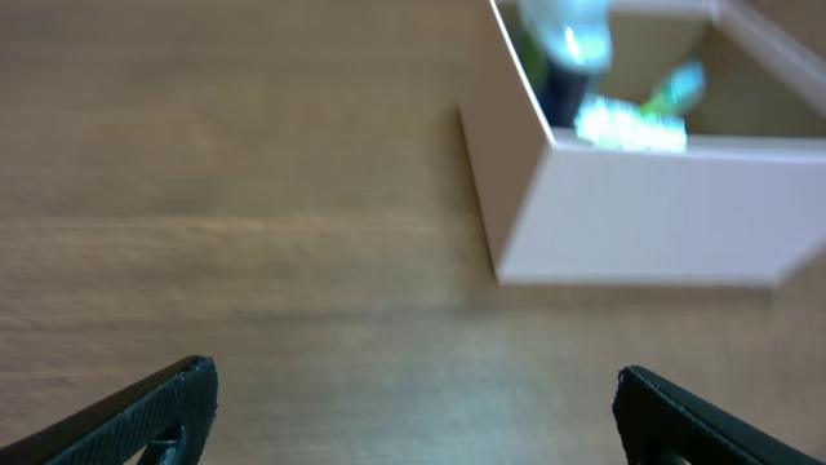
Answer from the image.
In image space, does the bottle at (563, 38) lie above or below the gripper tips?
Above
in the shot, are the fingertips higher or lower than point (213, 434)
Higher
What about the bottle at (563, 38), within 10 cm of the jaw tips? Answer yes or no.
No
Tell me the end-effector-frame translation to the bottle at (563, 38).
Right 8.5 cm, up 6.8 cm, forward 19.0 cm
